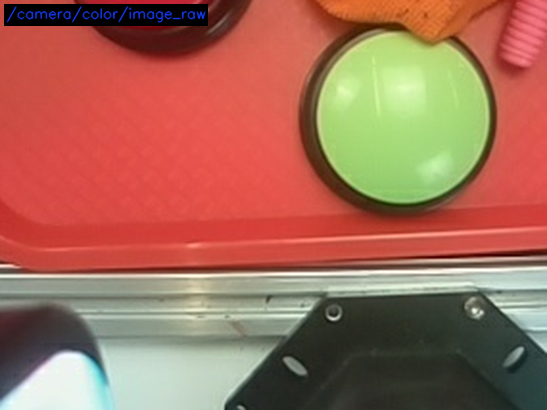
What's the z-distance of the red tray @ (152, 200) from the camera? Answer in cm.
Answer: 29.1
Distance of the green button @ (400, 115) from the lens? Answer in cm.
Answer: 24.8
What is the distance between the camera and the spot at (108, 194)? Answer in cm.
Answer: 29.3
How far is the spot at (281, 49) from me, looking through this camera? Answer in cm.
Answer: 28.0
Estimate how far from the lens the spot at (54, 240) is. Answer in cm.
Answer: 28.9
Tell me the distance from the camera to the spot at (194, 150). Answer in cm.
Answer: 28.8
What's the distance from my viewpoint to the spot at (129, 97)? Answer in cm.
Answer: 28.9
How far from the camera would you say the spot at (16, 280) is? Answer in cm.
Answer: 29.9
